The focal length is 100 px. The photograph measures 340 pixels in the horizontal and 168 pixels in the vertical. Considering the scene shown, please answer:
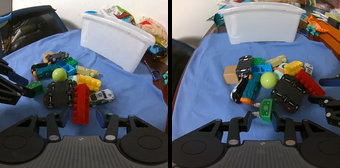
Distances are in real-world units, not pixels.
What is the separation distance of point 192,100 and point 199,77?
0.227ft

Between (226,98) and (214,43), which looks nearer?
(226,98)

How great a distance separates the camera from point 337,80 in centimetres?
13.9

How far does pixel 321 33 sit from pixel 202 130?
0.592 metres

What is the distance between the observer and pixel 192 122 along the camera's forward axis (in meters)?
0.154

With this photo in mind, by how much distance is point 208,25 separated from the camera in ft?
2.105

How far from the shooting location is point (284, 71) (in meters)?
0.205

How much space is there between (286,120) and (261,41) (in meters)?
0.288

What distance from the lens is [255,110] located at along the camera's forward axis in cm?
16.8

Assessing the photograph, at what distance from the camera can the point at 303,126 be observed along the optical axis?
3.09 inches

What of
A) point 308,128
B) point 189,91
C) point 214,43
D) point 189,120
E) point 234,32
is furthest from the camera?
point 214,43

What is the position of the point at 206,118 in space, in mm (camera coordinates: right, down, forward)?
(-96, 65, 160)

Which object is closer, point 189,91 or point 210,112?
point 210,112

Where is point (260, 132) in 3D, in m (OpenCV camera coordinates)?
(0.007, 0.080, 0.144)

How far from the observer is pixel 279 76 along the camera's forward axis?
201mm

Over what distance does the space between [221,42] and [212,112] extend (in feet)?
0.902

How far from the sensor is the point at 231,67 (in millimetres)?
196

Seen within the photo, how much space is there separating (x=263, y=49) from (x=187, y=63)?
277mm

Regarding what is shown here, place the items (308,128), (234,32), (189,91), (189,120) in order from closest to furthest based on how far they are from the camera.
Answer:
(308,128)
(189,120)
(189,91)
(234,32)

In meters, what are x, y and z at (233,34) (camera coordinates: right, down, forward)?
(-0.075, -0.162, 0.281)

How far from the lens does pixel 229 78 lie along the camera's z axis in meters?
0.192

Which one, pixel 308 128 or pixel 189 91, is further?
pixel 189 91

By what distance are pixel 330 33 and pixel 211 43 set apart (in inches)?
21.09
